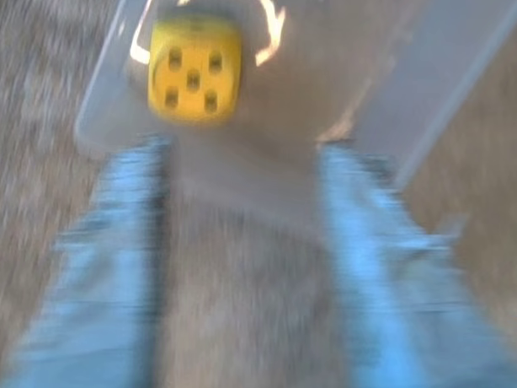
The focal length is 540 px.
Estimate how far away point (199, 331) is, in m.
0.452
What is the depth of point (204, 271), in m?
0.425
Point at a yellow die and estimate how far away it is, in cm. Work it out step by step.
Position in the image: (194, 67)
Edges: (149, 66), (240, 72)
Size in pixels = sqrt((240 - 149)^2 + (72 - 66)^2) = 91 px
Actual size: about 5.1 cm
Distance = focal length * actual size / size in pixels = 540 * 5.1 / 91 = 30.3 cm
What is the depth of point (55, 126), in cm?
37.4
